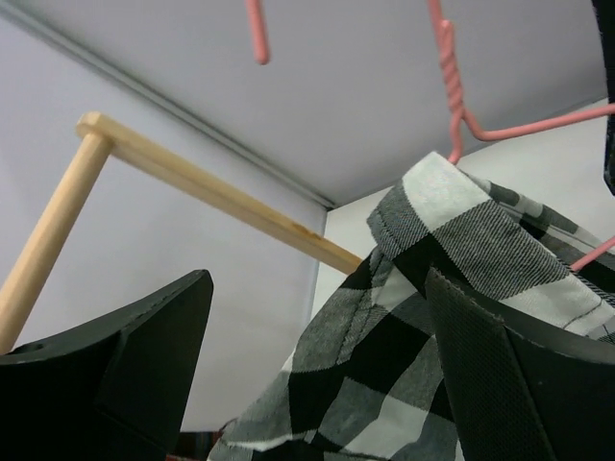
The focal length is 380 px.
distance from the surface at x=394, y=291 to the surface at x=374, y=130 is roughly 67.8 centimeters
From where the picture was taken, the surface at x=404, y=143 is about 81.3 centimeters away.
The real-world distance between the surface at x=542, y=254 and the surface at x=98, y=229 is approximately 71.7 centimeters.
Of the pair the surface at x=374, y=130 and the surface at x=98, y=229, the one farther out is the surface at x=374, y=130.
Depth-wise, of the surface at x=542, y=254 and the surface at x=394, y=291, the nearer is the surface at x=542, y=254.
